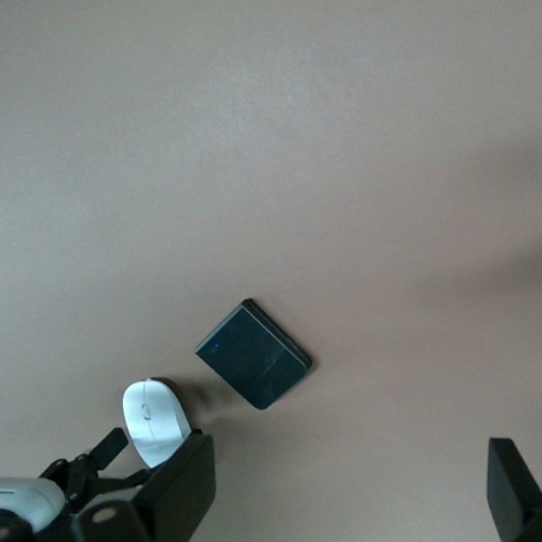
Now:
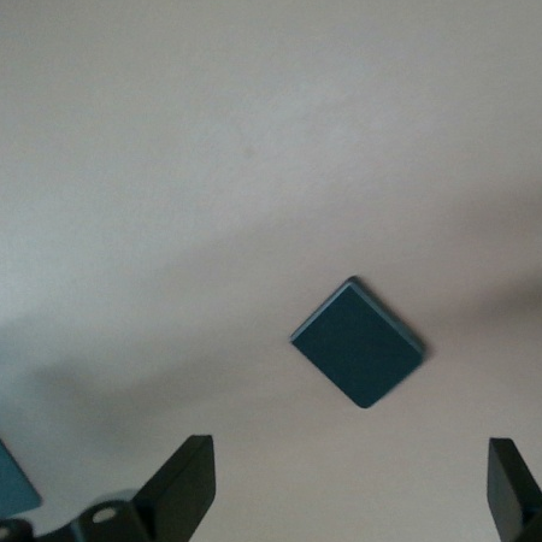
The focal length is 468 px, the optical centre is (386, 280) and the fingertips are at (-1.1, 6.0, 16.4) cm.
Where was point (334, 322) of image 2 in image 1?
[230, 338]
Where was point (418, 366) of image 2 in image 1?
[307, 375]
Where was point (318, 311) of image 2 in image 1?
[217, 328]
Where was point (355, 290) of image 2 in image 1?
[248, 312]
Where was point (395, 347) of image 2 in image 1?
[284, 360]
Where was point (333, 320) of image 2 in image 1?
[229, 337]
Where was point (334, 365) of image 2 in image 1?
[233, 373]
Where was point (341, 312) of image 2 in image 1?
[236, 330]
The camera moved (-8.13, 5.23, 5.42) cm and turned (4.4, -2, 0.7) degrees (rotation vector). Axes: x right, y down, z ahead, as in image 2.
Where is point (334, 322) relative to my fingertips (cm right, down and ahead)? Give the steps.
Match in image 1: (230, 338)
Lens distortion: small
With the camera's turn undone = (230, 338) rotated by (-4.4, 2, -0.7) degrees = (247, 376)
Parallax in x = 247 - 334 = -87 px
Pixels from centre = 247 - 386 = -139 px
Depth = (focal length × move right - pixels from centre × move ahead) / parallax = (468 × (-8.13) - (-139) × 5.42) / (-87) = (-3804.84 - (-753.38)) / (-87) = -3051.46 / (-87) = 35.1 cm
Right of the camera = (x - centre x) × depth / focal length = (334 - 386) × 35.1 / 468 = -3.9 cm
Down from the camera = (y - centre y) × depth / focal length = (322 - 280) × 35.1 / 468 = 3.1 cm
Offset = (right, down, depth) - fingertips = (-3.9, 3.1, 35.1) - (-1.1, 6.0, 16.4) = (-2.8, -2.9, 18.7) cm
Between the fingers? no
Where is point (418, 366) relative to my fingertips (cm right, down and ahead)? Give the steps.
Match in image 1: (307, 375)
Lens distortion: small
With the camera's turn undone = (307, 375) rotated by (-4.4, 2, -0.7) degrees = (324, 413)
Parallax in x = 324 - 418 = -94 px
Pixels from centre = 324 - 386 = -62 px
Depth = (focal length × move right - pixels from centre × move ahead) / parallax = (468 × (-8.13) - (-62) × 5.42) / (-94) = (-3804.84 - (-336.04)) / (-94) = -3468.8 / (-94) = 36.9 cm
Right of the camera = (x - centre x) × depth / focal length = (418 - 386) × 36.9 / 468 = 2.5 cm
Down from the camera = (y - centre y) × depth / focal length = (366 - 280) × 36.9 / 468 = 6.8 cm
Offset = (right, down, depth) - fingertips = (2.5, 6.8, 36.9) - (-1.1, 6.0, 16.4) = (3.6, 0.8, 20.5) cm
Between the fingers? no
